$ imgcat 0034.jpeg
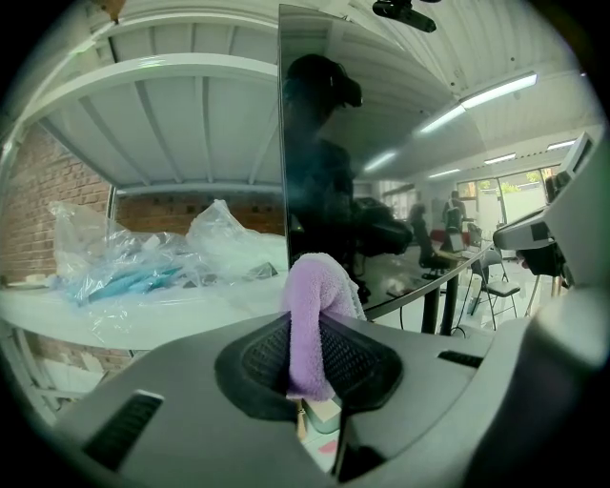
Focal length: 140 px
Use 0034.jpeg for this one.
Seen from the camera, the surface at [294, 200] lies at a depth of 11.0 cm.
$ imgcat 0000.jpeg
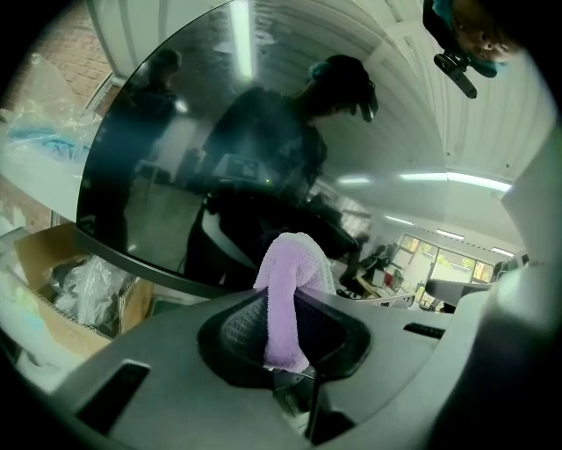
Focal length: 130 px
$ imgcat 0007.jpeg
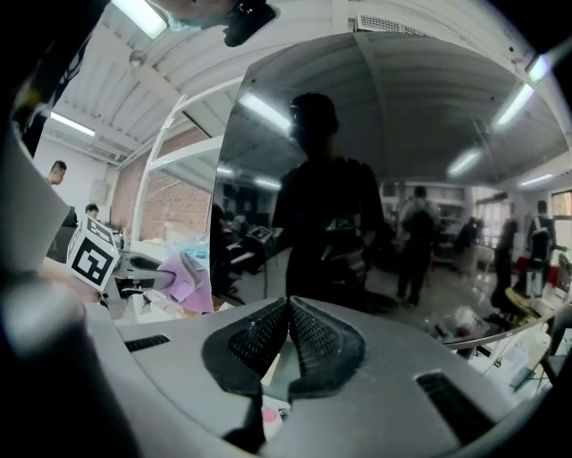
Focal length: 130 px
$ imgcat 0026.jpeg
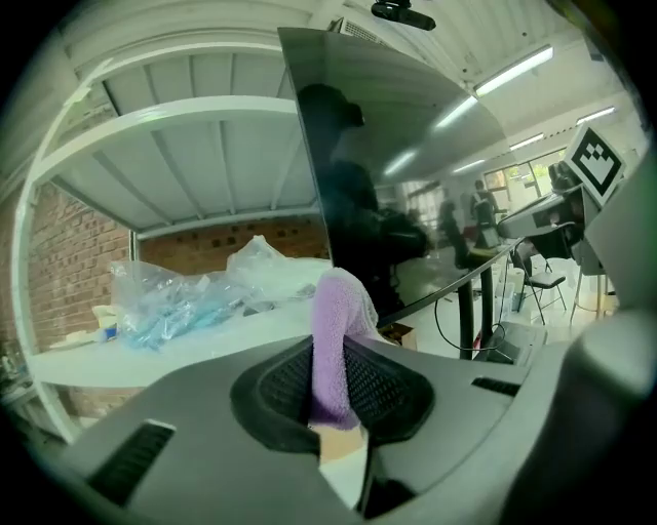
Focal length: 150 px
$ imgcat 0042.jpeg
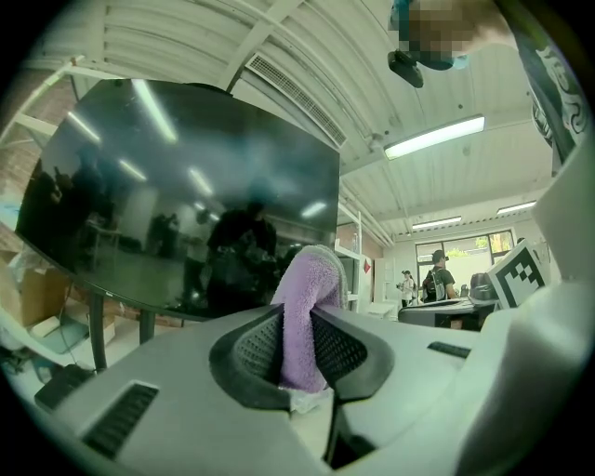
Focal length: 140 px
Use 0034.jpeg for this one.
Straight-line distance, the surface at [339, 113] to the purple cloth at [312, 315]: 18.2 cm.
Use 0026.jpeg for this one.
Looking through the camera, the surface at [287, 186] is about 61.6 cm away.
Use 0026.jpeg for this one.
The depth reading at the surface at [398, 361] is 6.3 cm.
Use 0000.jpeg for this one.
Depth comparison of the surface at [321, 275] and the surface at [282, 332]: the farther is the surface at [321, 275].
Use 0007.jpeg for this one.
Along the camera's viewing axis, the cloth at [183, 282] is 21.1 cm out.
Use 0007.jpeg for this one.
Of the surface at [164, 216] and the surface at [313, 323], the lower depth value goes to the surface at [313, 323].
